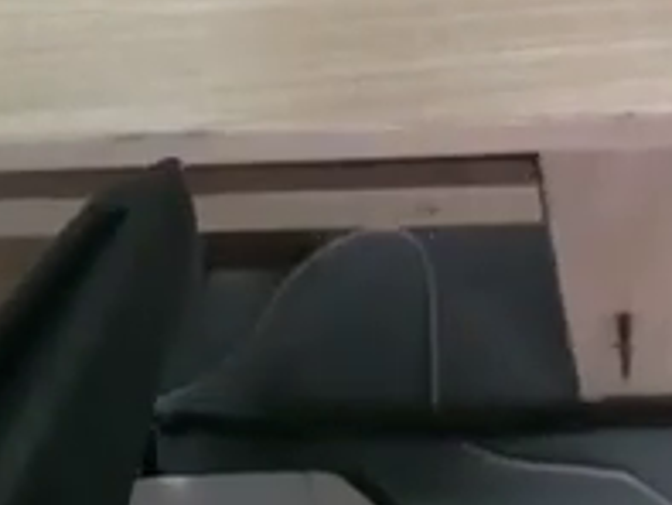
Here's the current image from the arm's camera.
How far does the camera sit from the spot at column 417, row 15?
443 mm.
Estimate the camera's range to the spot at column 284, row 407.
Its depth is about 1118 mm.
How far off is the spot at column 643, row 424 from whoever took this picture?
1078 mm, roughly.
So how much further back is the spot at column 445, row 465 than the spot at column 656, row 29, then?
Estimated 689 mm.
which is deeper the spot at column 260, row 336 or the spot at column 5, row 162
The spot at column 260, row 336.
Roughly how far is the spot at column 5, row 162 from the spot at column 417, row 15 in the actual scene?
Approximately 177 mm.
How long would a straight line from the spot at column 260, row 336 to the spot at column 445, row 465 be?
226 mm
